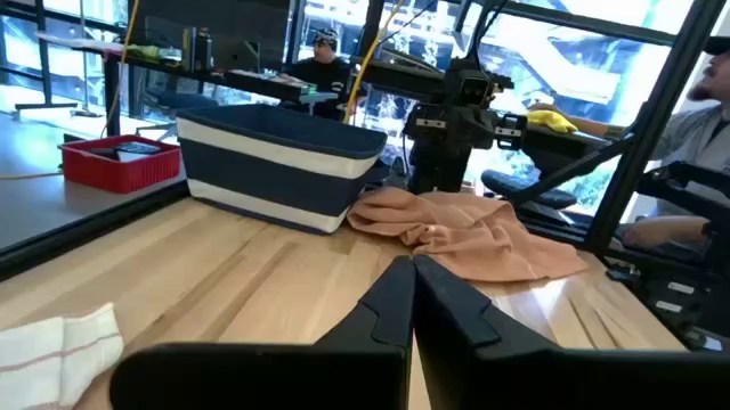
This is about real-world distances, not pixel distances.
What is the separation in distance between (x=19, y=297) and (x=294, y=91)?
1892 mm

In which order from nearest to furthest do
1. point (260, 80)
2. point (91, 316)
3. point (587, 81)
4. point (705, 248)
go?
point (91, 316) → point (705, 248) → point (260, 80) → point (587, 81)

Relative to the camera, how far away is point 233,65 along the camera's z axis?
2.366m

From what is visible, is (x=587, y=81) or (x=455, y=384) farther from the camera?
(x=587, y=81)

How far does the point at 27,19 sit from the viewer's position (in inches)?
128.82

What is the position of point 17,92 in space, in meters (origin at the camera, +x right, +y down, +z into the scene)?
(-3.281, -1.093, 3.426)

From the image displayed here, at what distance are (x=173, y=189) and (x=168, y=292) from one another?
0.247 metres

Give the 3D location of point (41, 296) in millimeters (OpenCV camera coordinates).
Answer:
(-290, 78, 324)

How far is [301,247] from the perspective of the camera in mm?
503

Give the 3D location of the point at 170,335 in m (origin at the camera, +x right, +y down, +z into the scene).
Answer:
(-0.169, 0.108, 0.314)

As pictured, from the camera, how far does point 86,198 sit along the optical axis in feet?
7.312

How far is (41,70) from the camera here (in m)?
3.409

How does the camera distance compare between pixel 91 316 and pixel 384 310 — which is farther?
pixel 91 316

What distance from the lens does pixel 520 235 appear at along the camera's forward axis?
0.637 meters

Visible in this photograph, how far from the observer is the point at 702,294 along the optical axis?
752 millimetres

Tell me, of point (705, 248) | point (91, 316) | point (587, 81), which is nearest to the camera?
point (91, 316)

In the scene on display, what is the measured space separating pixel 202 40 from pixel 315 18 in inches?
43.33

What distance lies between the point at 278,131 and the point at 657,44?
3146 millimetres

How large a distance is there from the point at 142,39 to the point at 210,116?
3.012 m

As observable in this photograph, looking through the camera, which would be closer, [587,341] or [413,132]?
[587,341]

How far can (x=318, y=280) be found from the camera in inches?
17.18

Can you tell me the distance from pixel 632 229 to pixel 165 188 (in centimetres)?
93.4

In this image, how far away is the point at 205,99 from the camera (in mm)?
3219
